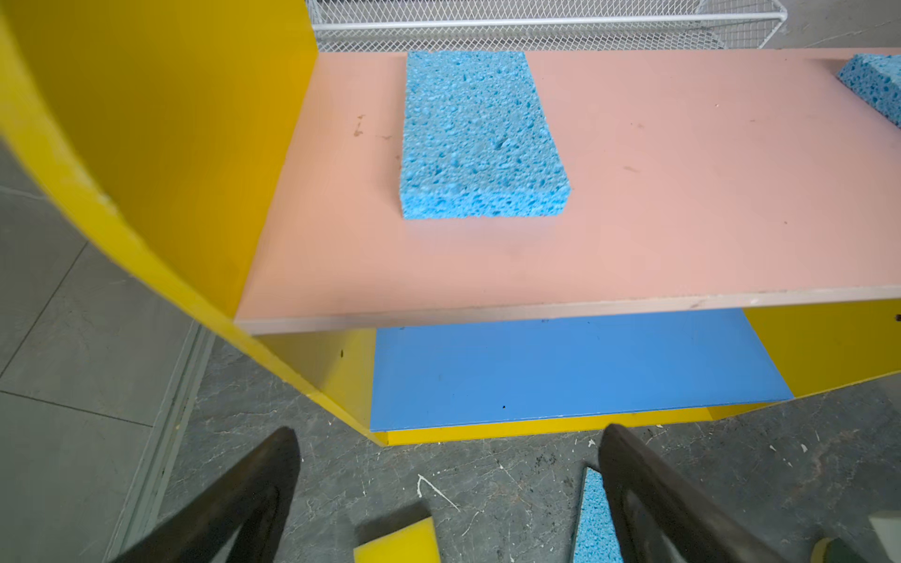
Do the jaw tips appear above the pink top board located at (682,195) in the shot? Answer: no
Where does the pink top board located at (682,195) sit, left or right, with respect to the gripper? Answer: right
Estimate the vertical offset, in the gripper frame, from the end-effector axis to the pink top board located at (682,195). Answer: up: 46 millimeters
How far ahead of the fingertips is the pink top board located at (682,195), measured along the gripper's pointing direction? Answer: ~97 millimeters
